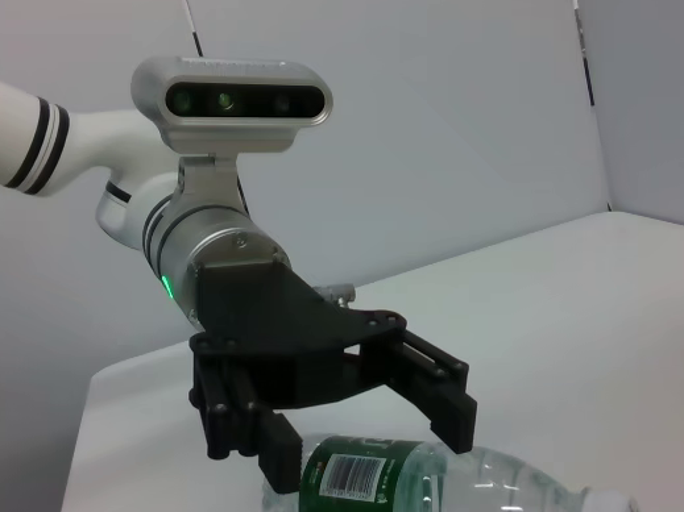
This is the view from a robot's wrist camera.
Estimate the camera's range to the point at (567,470). (in cm)
44.0
Quick one: depth of the point at (66,374)? (in cm)
84.8
Tell me the distance from the viewpoint to the point at (530,61). (in cm)
86.7
Checking: how far is the point at (144,279) from my camera right now? (in cm)
84.1
how much further back is the point at (459,148) compared to the point at (181,127)
(in cm)
52.5
Guess how far the point at (481,82) is from the lens. (in cm)
86.2
